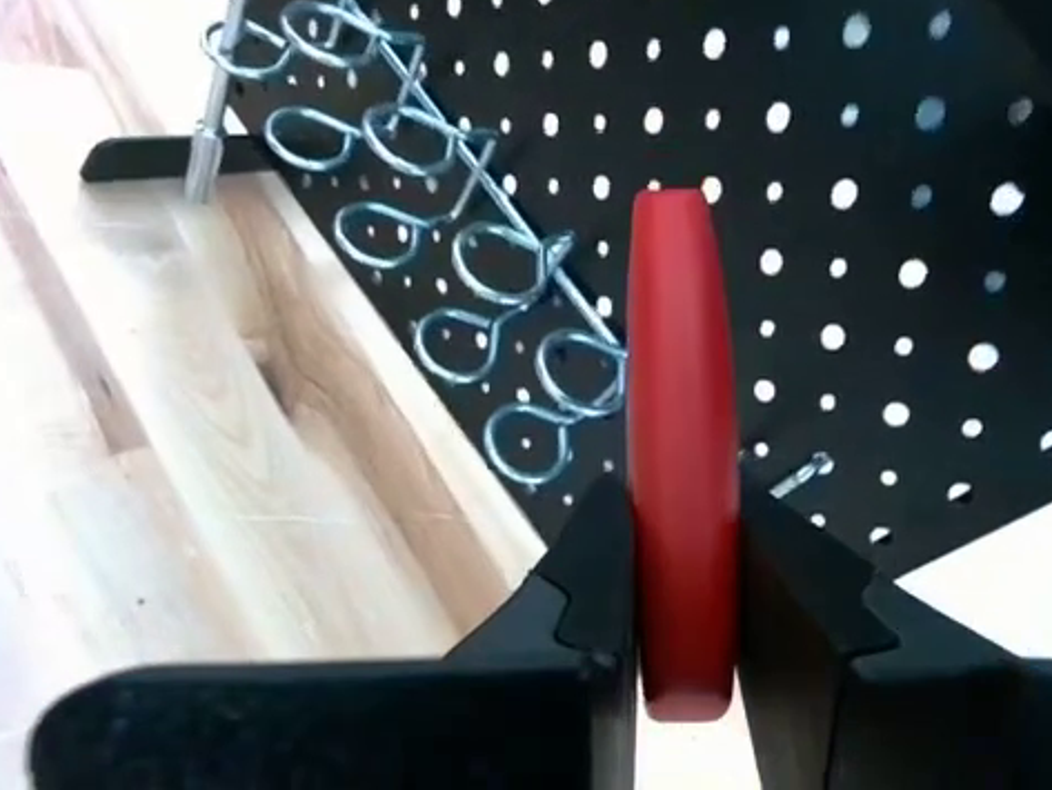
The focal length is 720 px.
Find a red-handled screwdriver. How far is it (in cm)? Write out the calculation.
Position in the image: (677, 435)
Edge pixels: (673, 187), (692, 721)
Span in pixels = sqrt((692 - 673)^2 + (721 - 187)^2) = 534 px
Actual span: about 7.1 cm
Distance = focal length * actual span / span in pixels = 720 * 7.1 / 534 = 9.6 cm
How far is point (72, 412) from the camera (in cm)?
22.2
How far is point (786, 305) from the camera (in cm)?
19.1
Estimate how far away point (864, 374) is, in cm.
18.6
